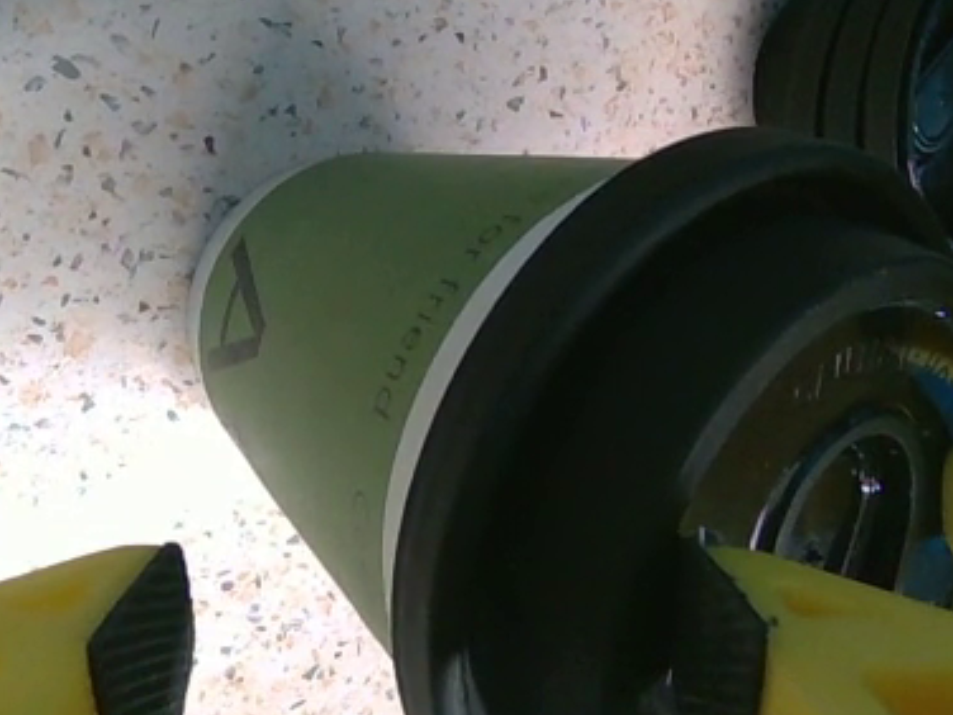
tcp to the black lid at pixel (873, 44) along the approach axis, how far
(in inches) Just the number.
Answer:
6.1
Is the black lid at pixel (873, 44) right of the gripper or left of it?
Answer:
right
